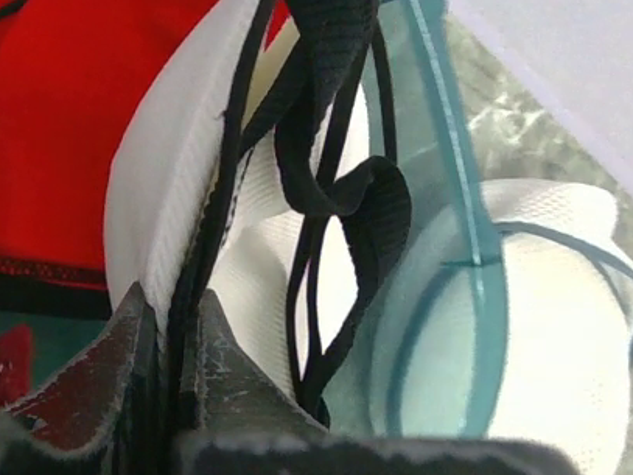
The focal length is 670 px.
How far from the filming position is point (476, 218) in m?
0.254

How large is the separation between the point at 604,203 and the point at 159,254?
0.920 ft

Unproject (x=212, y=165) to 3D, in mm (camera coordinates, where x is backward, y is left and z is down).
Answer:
(-128, 20, -14)

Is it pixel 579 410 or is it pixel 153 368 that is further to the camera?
pixel 579 410

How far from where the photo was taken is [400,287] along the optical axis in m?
0.287

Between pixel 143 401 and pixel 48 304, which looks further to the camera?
pixel 48 304

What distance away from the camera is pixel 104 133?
20.5 centimetres

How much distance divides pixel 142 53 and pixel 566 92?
0.281 metres

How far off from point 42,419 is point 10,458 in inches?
1.67

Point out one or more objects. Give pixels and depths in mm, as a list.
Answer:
- teal basin (445,153): 252 mm
- white bra (173,153): 128 mm

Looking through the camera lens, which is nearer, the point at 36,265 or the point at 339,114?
the point at 339,114

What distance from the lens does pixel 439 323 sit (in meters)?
0.272

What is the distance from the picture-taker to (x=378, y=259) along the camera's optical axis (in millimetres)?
165

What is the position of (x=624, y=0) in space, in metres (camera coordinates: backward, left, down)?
(-0.330, -0.140, -0.109)

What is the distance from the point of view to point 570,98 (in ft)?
1.344

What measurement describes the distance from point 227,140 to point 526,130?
1.023 feet

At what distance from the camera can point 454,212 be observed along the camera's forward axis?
0.843 feet

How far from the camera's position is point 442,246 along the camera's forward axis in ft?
0.862
